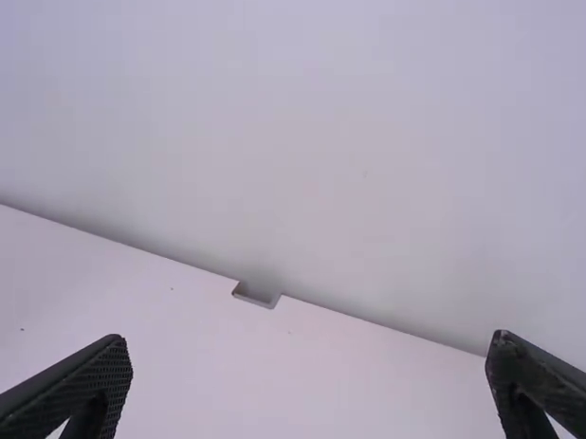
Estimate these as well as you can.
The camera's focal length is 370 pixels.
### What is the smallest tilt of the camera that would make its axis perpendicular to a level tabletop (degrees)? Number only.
57

